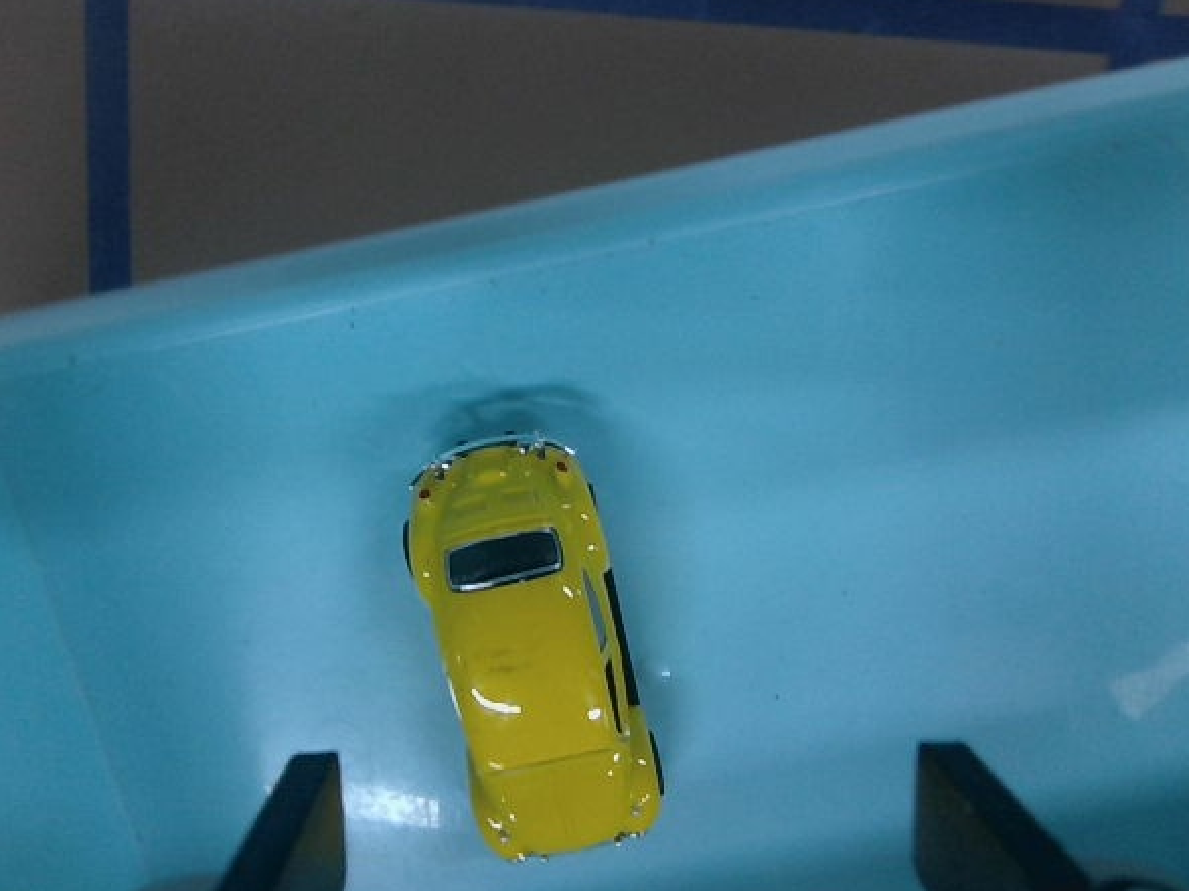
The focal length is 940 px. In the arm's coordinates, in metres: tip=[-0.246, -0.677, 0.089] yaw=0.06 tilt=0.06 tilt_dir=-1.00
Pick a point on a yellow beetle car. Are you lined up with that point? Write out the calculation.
Yellow beetle car: at (505, 549)
Where the gripper would land: (605, 674)
Gap right in the image ≈ -0.020 m
Gap up in the image ≈ 0.028 m
Image right, in the arm's axes = (cos(yaw), sin(yaw)) = (cos(0.06), sin(0.06)) = (0.998, 0.060)
Image up, in the arm's axes = (-sin(yaw), cos(yaw)) = (-0.060, 0.998)
Move = gap right · image right + gap up · image up = -0.020 · (0.998, 0.060) + 0.028 · (-0.060, 0.998) = (-0.022, 0.027) m
Target = tip + move = (-0.246, -0.677) + (-0.022, 0.027) = (-0.268, -0.650) m
Distance to move = √((-0.022)² + 0.027²) = 0.035 m
Lined up (within 0.02 m)? 0.035 ≥ 0.02, so no
